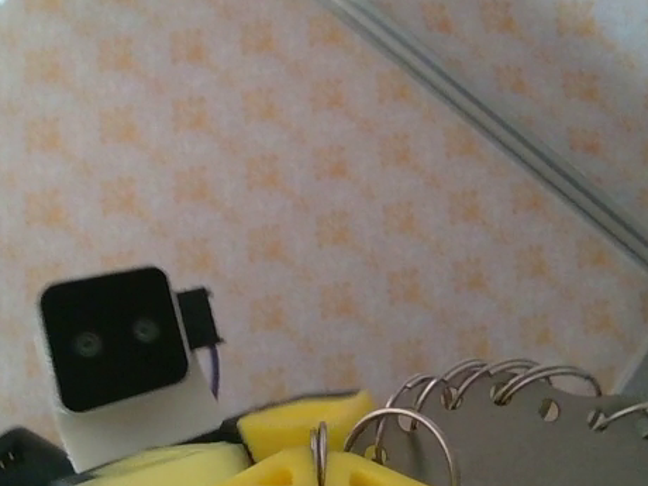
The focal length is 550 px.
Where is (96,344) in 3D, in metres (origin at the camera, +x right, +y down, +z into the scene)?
(-0.073, 0.033, 0.176)

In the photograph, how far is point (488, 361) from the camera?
0.747 metres

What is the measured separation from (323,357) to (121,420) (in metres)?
0.559

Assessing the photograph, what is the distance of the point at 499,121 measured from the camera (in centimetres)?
76.8

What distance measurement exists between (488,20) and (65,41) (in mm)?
538

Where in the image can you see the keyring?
(636, 412)

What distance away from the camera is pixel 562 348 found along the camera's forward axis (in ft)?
2.498

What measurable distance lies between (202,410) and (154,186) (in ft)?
1.922

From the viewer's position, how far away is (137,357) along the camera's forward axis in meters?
0.180

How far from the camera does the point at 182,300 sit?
0.199 meters

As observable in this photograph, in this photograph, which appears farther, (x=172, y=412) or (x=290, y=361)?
(x=290, y=361)

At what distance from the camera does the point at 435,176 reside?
2.531 feet

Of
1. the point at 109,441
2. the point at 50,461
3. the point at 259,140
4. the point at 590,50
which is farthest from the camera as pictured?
the point at 259,140

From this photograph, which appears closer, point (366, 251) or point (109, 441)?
point (109, 441)

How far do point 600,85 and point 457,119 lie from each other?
20.9 centimetres

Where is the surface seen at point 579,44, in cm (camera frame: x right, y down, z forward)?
(27.0, -20.9, 58.7)

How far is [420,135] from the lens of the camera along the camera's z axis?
0.776 m

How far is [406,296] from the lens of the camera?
29.35 inches
